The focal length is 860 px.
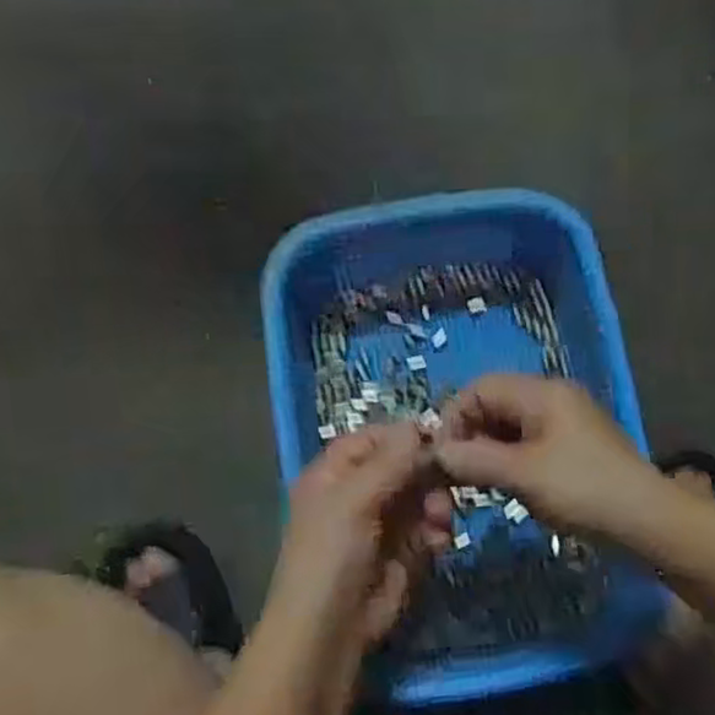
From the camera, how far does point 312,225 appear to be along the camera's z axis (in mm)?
532

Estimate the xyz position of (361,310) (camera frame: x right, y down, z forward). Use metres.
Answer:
(0.005, -0.029, 0.583)

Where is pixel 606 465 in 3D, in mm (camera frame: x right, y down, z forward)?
(119, 52, 396)

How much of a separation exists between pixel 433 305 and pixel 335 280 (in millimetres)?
67

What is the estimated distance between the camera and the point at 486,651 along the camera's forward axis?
0.517m

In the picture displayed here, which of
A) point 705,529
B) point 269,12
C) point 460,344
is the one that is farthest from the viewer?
point 269,12

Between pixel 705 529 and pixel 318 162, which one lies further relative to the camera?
pixel 318 162

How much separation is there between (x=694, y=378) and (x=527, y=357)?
235 millimetres

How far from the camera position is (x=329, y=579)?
0.406 m

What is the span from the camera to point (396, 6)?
97.5cm

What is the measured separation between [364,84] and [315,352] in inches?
20.75

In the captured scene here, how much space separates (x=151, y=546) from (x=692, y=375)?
0.497 meters

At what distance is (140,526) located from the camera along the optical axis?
780mm

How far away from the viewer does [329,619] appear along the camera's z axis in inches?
15.85

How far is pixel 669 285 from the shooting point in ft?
2.593

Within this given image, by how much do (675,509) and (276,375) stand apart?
24.0 centimetres

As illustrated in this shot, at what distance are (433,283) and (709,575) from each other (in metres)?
0.278

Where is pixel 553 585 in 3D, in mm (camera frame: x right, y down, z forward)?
(125, 146, 525)

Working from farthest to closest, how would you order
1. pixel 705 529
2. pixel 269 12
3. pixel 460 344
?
1. pixel 269 12
2. pixel 460 344
3. pixel 705 529

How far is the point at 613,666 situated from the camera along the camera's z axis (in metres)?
0.501

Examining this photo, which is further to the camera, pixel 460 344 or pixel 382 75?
pixel 382 75

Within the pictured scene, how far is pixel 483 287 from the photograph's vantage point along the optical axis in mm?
583

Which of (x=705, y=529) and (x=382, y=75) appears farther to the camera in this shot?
(x=382, y=75)
